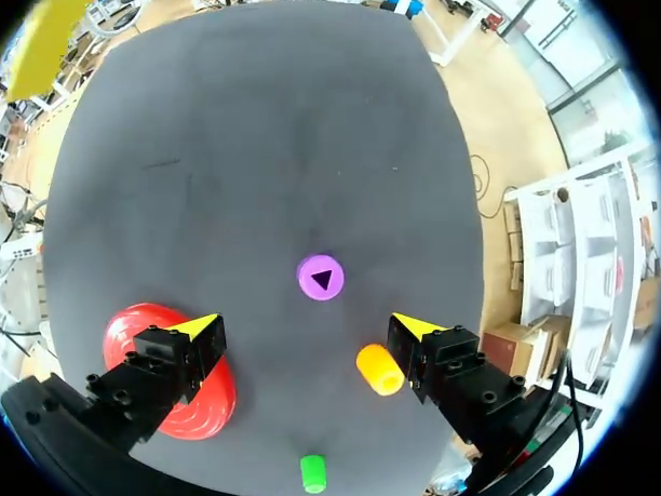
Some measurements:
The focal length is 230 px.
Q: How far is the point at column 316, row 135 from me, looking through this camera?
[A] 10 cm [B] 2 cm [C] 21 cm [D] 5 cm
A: C
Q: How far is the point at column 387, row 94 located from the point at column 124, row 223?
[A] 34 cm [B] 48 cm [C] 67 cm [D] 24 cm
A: A
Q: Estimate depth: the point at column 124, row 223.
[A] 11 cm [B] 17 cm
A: B
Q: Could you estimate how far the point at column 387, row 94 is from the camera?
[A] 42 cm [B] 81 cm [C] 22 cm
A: C
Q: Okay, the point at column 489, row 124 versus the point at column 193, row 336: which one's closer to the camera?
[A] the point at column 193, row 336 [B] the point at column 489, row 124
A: A
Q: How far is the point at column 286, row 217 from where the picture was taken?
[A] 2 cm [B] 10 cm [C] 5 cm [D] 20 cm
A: D
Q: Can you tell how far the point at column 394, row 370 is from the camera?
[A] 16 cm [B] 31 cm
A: A
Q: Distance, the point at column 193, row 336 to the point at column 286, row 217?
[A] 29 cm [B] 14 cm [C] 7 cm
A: B
